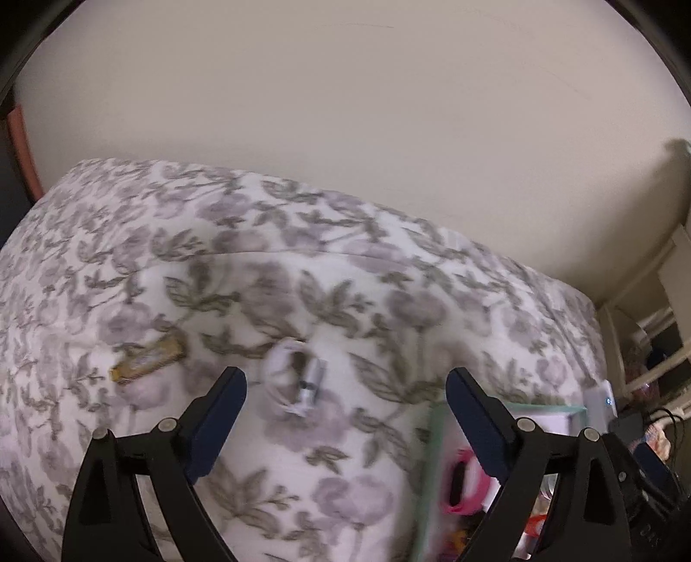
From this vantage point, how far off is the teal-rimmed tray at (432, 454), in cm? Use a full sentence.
The distance from the camera to the teal-rimmed tray at (432, 454) is 18.2 cm.

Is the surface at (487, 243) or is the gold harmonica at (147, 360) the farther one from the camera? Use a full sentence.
Of the surface at (487, 243) and the gold harmonica at (147, 360), the one farther from the camera is the surface at (487, 243).

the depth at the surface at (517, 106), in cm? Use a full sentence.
The surface at (517, 106) appears at a camera distance of 21.6 cm.

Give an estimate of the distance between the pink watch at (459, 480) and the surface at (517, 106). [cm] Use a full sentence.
The direct distance between the pink watch at (459, 480) and the surface at (517, 106) works out to 41.8 cm.

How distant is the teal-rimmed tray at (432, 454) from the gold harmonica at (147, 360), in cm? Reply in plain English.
Straight-line distance, the gold harmonica at (147, 360) to the teal-rimmed tray at (432, 454): 25.4 cm.

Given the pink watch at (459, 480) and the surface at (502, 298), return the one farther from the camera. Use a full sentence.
In terms of distance to the camera, between the pink watch at (459, 480) and the surface at (502, 298) the larger belongs to the surface at (502, 298).

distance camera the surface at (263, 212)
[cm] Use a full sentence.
In camera coordinates, the surface at (263, 212) has a depth of 32.1 cm.

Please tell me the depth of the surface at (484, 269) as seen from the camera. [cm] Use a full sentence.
In camera coordinates, the surface at (484, 269) has a depth of 33.4 cm.

